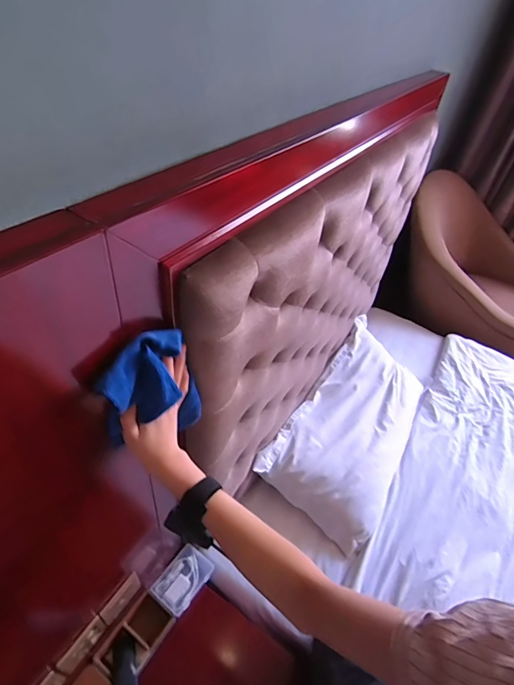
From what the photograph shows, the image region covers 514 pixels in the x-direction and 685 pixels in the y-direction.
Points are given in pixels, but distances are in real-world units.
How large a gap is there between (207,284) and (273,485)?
0.79m

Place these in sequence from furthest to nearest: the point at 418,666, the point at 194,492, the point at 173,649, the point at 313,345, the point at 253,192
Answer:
the point at 173,649 > the point at 313,345 > the point at 253,192 > the point at 194,492 > the point at 418,666

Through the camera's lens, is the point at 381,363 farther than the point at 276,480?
Yes

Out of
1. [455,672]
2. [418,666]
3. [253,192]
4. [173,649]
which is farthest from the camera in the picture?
[173,649]

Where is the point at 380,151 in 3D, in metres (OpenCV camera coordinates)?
(0.268, -0.415, 0.858)

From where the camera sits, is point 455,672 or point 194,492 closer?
point 455,672

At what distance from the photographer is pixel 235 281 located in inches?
19.24

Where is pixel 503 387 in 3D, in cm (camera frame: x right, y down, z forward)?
(93.4, 17.0, 149.8)

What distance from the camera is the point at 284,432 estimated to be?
1124mm

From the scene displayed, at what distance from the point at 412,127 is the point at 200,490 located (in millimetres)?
974

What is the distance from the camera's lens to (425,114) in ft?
3.51

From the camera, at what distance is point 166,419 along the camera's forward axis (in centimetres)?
51.0

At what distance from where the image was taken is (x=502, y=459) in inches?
50.88

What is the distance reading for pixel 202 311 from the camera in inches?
18.92

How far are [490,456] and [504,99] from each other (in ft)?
6.03

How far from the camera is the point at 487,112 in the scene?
197.2 cm

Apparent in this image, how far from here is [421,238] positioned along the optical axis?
171.3 centimetres

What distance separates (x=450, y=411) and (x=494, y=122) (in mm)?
1617

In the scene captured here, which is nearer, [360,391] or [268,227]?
[268,227]

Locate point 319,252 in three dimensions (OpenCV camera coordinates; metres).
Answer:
(0.115, -0.164, 0.724)

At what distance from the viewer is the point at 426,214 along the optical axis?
5.554ft

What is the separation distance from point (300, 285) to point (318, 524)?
0.70 m

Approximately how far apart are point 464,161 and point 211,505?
2390mm
